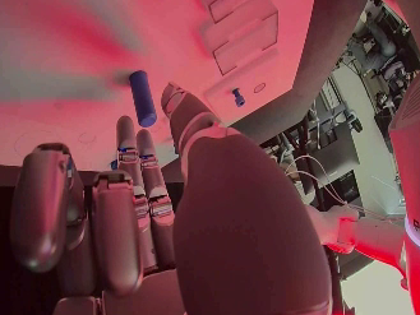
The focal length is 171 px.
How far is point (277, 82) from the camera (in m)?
0.268
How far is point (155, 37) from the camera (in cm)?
12.4
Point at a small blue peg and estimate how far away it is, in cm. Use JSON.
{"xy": [143, 97], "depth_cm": 13.0}
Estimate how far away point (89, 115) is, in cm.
16.6
